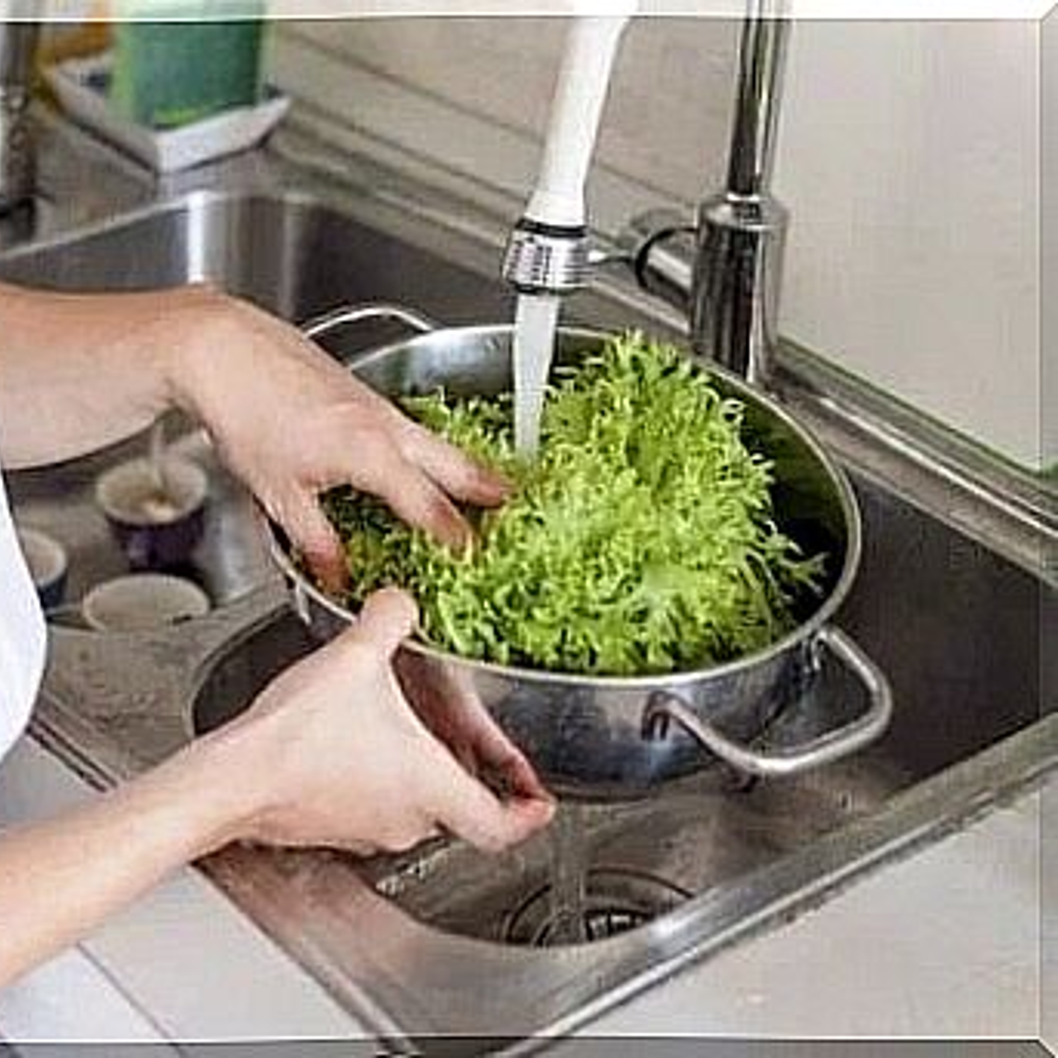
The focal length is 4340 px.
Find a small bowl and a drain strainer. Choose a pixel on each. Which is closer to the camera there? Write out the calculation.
Small bowl: pixel (143, 603), depth ~ 229.4 cm
Drain strainer: pixel (599, 908), depth ~ 202.2 cm
Comparison: 202.2 < 229.4
Closer to the camera: drain strainer
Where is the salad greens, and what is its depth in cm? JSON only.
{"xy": [596, 525], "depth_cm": 191.0}
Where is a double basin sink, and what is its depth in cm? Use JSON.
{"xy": [633, 852], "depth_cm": 205.6}
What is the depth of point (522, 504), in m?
1.925
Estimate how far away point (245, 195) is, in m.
2.437
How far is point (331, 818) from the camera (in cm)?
186.0
